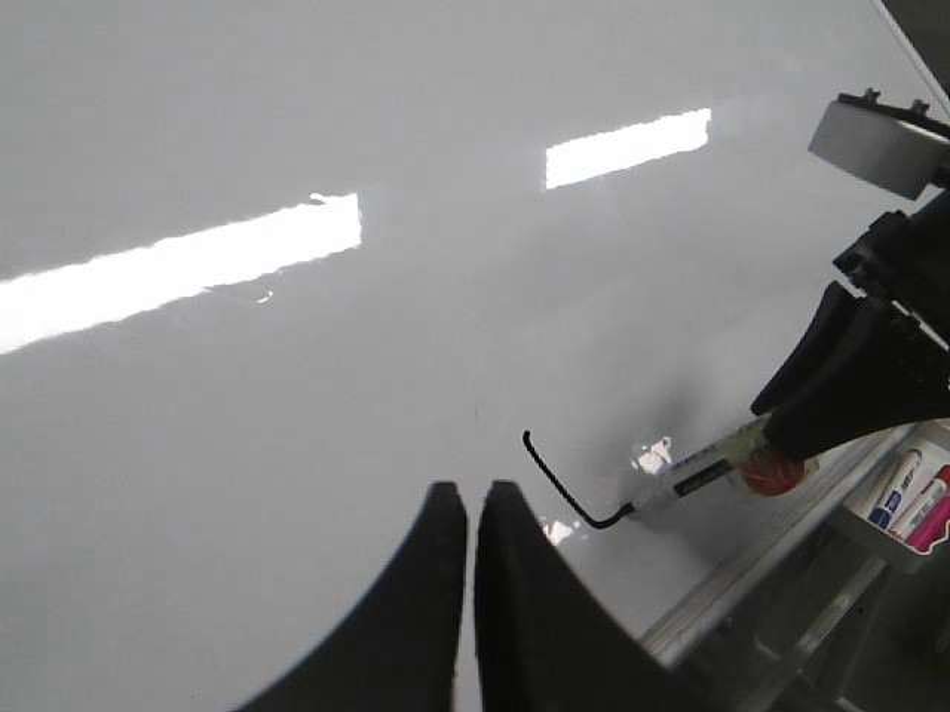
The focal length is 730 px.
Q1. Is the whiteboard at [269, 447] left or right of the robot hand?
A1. left

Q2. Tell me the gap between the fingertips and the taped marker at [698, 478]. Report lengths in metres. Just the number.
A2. 0.249

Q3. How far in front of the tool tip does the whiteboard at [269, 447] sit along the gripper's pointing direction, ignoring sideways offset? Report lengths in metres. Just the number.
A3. 0.155

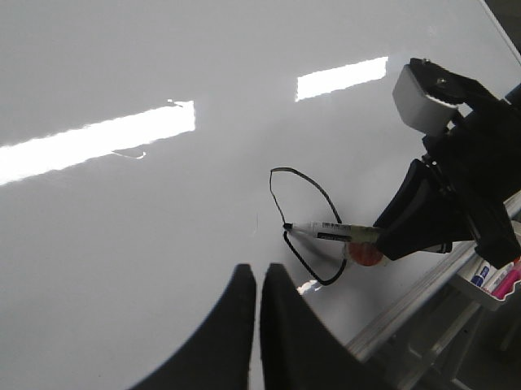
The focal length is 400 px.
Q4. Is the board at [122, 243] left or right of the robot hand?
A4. left

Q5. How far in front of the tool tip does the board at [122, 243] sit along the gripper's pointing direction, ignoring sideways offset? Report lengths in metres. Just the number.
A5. 0.149

